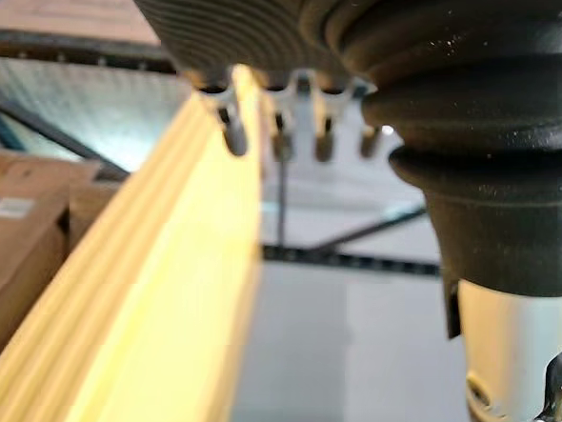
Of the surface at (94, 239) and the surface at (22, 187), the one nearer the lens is the surface at (94, 239).
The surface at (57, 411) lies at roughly 12.3 cm from the camera.
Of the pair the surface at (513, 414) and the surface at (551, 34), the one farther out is the surface at (513, 414).
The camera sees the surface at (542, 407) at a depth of 5.7 cm.
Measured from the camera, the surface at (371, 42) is 5.7 cm away.
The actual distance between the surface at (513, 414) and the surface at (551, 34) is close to 7.4 cm.
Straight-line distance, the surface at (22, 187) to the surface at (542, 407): 52.3 cm.
